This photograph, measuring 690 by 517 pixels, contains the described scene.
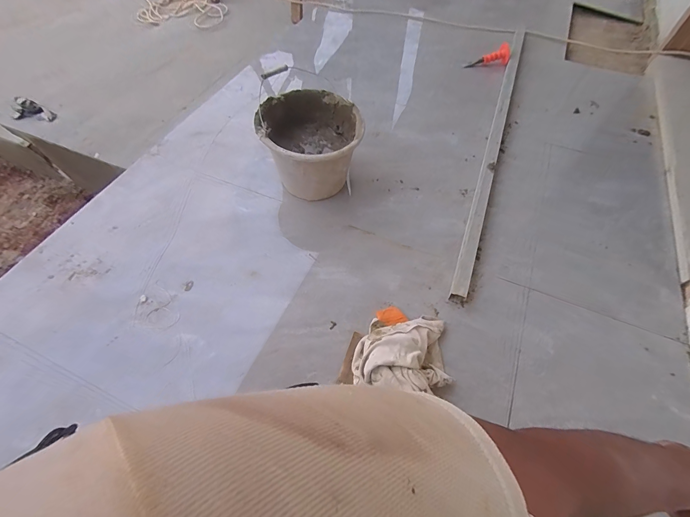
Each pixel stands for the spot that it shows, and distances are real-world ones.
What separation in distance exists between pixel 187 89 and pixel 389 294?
4.254 ft

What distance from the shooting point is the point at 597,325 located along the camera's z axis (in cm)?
74.9

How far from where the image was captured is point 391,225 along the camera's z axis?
91.1 centimetres

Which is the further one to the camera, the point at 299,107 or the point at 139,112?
the point at 139,112

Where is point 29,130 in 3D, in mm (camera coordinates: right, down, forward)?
(-1286, -521, 1326)

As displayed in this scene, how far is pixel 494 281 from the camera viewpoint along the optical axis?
0.810 metres

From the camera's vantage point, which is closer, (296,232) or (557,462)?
(557,462)

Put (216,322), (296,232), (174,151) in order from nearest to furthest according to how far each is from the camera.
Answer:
(216,322), (296,232), (174,151)

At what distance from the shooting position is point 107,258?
0.844 meters

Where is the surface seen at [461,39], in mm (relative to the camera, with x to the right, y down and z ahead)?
(537, -1012, 1500)

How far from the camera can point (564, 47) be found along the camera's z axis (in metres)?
1.501

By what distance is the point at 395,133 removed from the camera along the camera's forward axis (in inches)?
45.13

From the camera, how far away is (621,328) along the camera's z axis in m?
0.745

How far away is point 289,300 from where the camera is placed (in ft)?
2.528

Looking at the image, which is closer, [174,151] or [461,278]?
[461,278]

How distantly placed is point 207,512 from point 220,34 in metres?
2.171

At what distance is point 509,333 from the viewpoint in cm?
74.1

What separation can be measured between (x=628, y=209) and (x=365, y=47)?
48.10 inches

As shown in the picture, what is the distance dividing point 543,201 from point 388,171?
47.2cm

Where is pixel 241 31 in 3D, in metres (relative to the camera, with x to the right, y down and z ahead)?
(-0.554, -1.213, 1.735)

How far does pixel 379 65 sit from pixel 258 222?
984 millimetres

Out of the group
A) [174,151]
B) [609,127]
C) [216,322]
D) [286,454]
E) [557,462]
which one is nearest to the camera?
[286,454]

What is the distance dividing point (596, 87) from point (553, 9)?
745 mm
